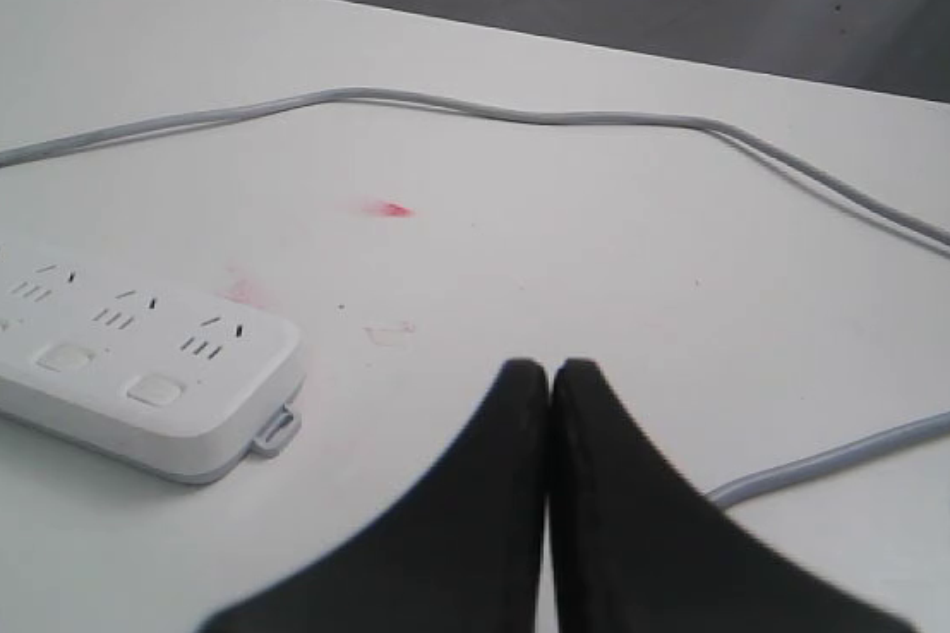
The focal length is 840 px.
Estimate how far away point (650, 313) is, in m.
0.419
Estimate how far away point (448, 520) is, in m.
0.075
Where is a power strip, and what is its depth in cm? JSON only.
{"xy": [168, 378], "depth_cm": 32.0}
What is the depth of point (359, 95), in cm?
60.9
